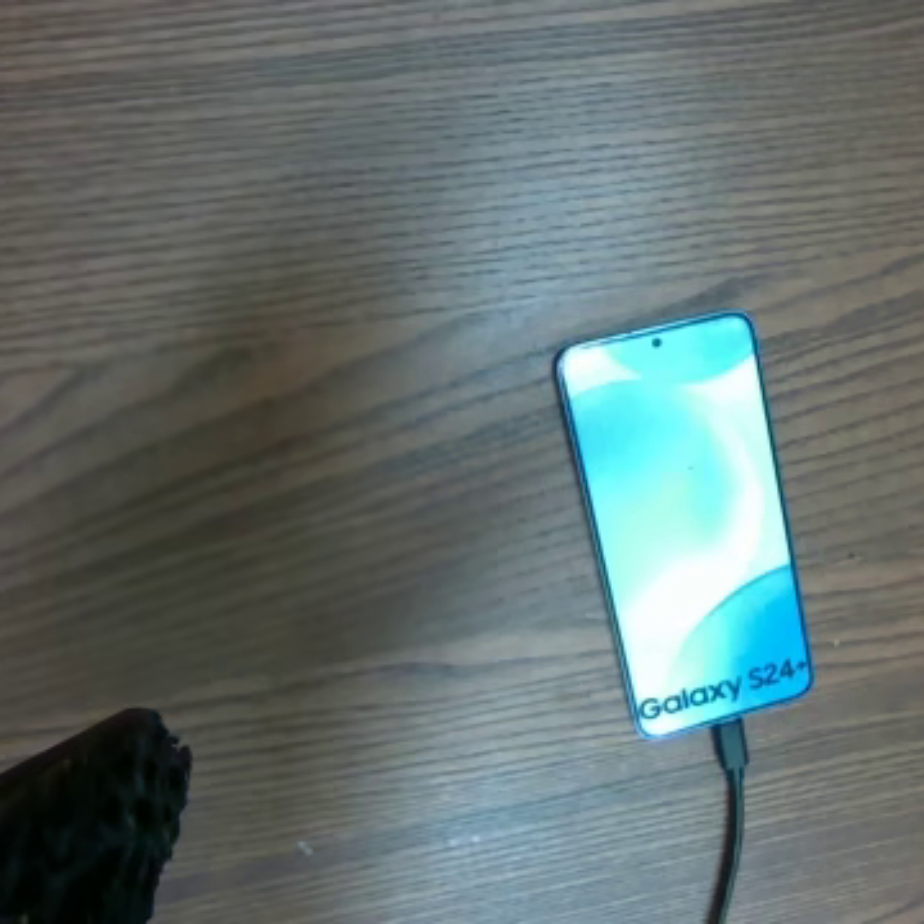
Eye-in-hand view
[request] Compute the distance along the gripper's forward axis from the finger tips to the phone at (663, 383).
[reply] 217 mm
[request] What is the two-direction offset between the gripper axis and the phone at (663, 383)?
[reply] 30 mm right, 36 mm down
